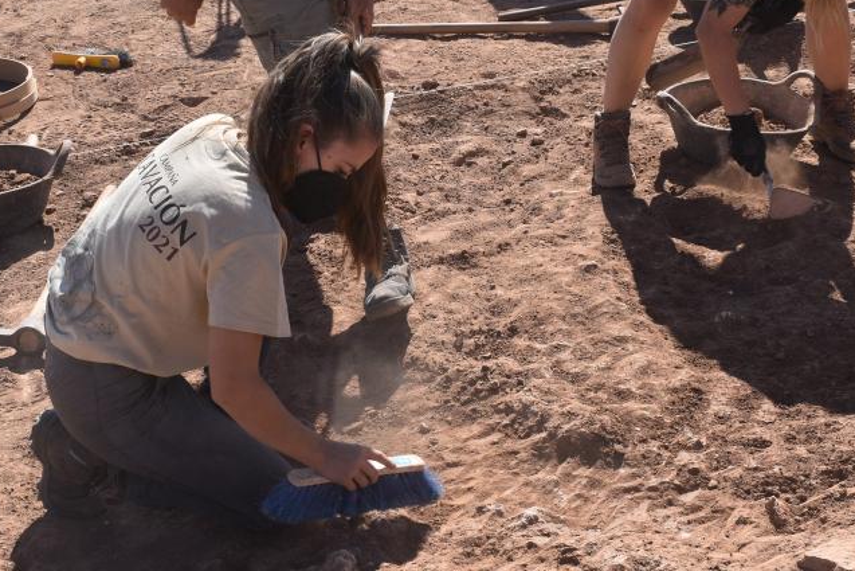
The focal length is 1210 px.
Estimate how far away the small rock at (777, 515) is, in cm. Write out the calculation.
Edges: (772, 496), (786, 531)
Real size ≈ 8.7 cm
Apparent size = √((786 - 772)² + (531 - 496)²) = 38 px
Depth = focal length · real size / apparent size = 1210 · 8.7 / 38 = 277.0 cm
